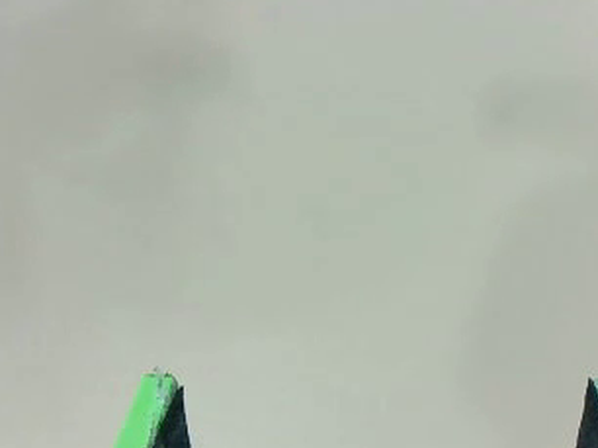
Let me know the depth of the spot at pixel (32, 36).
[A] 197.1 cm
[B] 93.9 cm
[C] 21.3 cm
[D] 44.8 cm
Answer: [D]
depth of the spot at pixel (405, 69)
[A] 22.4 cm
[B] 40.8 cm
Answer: [B]
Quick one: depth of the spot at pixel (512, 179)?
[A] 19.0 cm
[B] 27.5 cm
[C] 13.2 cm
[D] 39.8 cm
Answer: [D]
